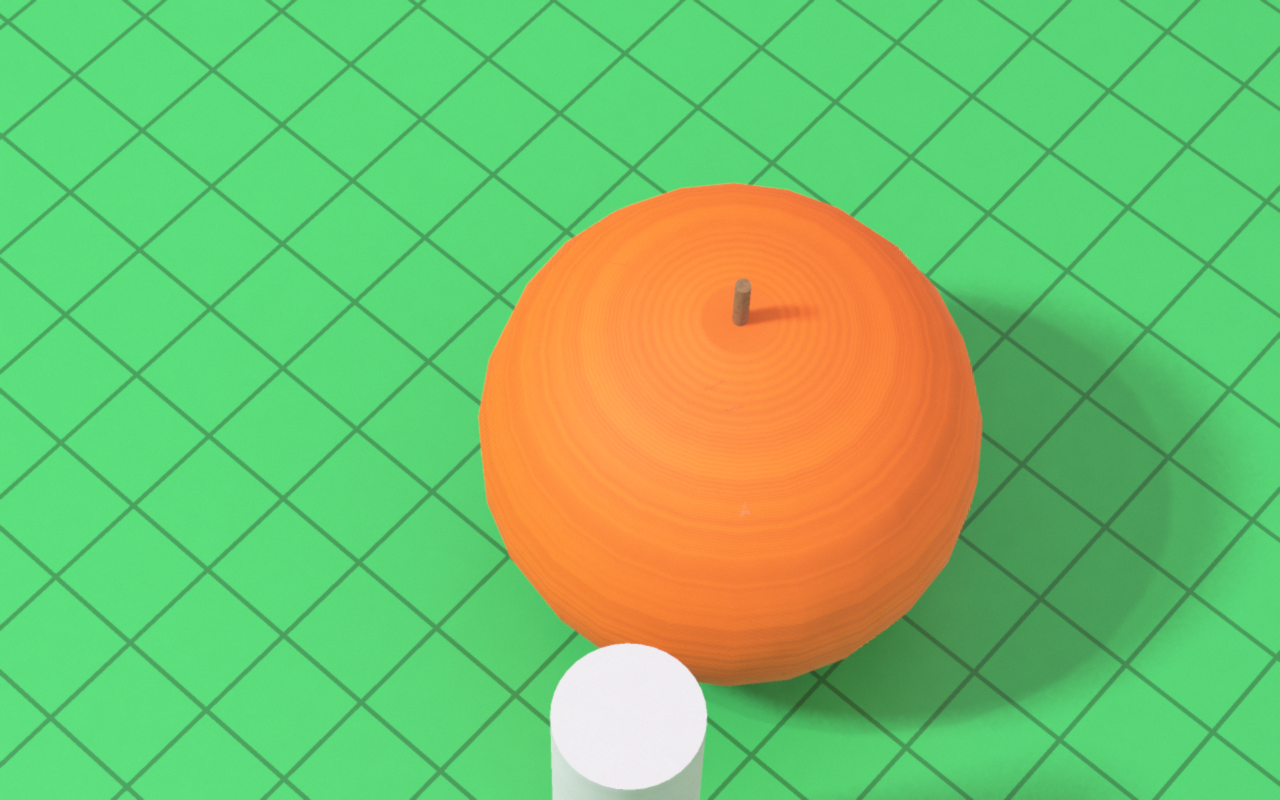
- Can you tell me whether the point at (439, 408) or the point at (873, 381) is closer to the camera?
- The point at (873, 381)
- Am I right that the point at (541, 764) is closer to the camera than the point at (625, 732), or not?
- No
- Estimate how far from the lens the point at (622, 658) is. Report lengths in centimeters.
- 41.5 centimeters
